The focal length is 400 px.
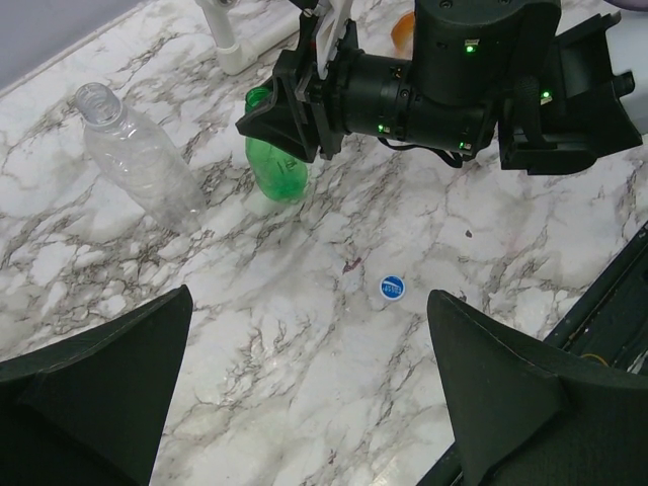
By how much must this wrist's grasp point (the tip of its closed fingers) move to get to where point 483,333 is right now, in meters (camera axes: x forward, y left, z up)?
(-0.050, -0.046, -0.003)

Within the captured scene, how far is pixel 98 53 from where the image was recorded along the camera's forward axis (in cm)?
55.9

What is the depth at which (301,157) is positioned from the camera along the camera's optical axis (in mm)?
347

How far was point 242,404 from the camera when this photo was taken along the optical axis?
1.372 ft

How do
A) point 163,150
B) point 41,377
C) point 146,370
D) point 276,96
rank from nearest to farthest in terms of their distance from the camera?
point 41,377
point 146,370
point 276,96
point 163,150

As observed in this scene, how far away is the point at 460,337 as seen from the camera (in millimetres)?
115

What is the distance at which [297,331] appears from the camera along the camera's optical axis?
0.441 m

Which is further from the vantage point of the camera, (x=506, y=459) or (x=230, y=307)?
(x=230, y=307)

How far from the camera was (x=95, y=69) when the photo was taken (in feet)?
1.804

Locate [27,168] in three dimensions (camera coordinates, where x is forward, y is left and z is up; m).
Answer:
(0.502, 0.383, 0.102)

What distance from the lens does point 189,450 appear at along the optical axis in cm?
40.4

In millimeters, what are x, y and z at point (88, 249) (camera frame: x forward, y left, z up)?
(469, 285, -2)

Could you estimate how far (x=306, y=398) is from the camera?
0.420 metres

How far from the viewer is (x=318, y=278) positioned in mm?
459

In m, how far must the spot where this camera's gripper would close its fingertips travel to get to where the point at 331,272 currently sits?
0.313

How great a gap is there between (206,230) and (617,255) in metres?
0.493

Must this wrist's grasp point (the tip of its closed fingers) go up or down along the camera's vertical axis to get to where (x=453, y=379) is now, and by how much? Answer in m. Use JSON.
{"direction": "down", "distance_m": 0.021}

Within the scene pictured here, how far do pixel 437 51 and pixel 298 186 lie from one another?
0.873ft

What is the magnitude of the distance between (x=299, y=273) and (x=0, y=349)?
1.114ft

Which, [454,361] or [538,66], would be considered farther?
[538,66]

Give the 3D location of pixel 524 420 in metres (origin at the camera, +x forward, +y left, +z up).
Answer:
(0.078, -0.039, -0.034)

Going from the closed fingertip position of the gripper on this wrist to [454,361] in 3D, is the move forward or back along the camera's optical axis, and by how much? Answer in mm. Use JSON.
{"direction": "back", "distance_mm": 29}

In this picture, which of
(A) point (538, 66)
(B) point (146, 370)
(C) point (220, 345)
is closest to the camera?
(B) point (146, 370)

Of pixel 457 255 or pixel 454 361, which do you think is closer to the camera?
pixel 454 361

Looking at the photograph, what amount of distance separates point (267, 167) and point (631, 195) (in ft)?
1.482

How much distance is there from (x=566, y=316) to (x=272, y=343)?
1.093 ft

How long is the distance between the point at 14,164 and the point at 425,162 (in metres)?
0.527
